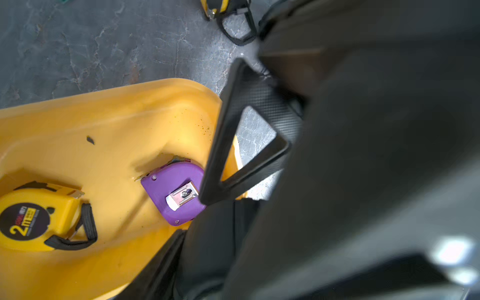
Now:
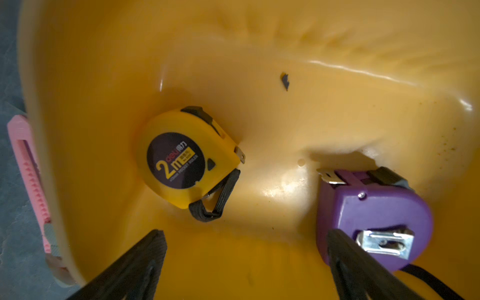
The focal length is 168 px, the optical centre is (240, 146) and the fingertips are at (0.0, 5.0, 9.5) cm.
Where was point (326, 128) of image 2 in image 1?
[133, 151]
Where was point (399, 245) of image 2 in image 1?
[193, 190]
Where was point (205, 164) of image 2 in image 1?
[47, 211]
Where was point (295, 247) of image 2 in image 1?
[160, 228]
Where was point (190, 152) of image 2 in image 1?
[32, 210]
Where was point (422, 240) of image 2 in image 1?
[199, 180]
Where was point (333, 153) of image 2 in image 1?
[148, 161]
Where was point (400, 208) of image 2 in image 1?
[180, 172]
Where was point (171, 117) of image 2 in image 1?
[8, 196]
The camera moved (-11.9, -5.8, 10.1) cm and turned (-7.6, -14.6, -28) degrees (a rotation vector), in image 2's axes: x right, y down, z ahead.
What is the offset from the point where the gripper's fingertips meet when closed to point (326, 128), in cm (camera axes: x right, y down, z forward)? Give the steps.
Same point in image 1: (133, 151)
Lens distortion: small
With the camera's turn undone = (133, 151) rotated by (7.6, 14.6, 28) degrees = (197, 93)
Shift in x = 197 - 326 = -129 px
Pixels from centre = 197 - 240 = -43 px
Depth = (focal length · move right - pixels from centre · move ahead) / shift = (168 · (-11.9) - (-43) · 10.1) / (-129) = (-1999.2 - (-434.3)) / (-129) = -1564.9 / (-129) = 12.1 cm
Right of the camera = (x - centre x) · depth / focal length = (326 - 240) · 12.1 / 168 = 6.2 cm
Down from the camera = (y - centre y) · depth / focal length = (128 - 146) · 12.1 / 168 = -1.3 cm
Offset = (right, down, depth) - fingertips = (6.2, -1.3, 12.1) - (0.0, 5.0, 9.5) = (6.2, -6.3, 2.6) cm
Would the fingertips close on that exact spot? no
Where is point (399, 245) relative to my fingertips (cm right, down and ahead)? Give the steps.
Same point in image 1: (193, 190)
Lens distortion: small
With the camera's turn undone = (193, 190) rotated by (7.6, 14.6, 28) degrees = (227, 151)
Shift in x = 227 - 399 = -172 px
Pixels from centre = 227 - 240 = -13 px
Depth = (focal length · move right - pixels from centre · move ahead) / shift = (168 · (-11.9) - (-13) · 10.1) / (-172) = (-1999.2 - (-131.3)) / (-172) = -1867.9 / (-172) = 10.9 cm
Right of the camera ≈ 10.4 cm
Down from the camera ≈ 6.0 cm
Offset = (right, down, depth) - fingertips = (10.4, 6.0, 10.9) - (0.0, 5.0, 9.5) = (10.4, 1.0, 1.4) cm
Would the fingertips close on that exact spot? no
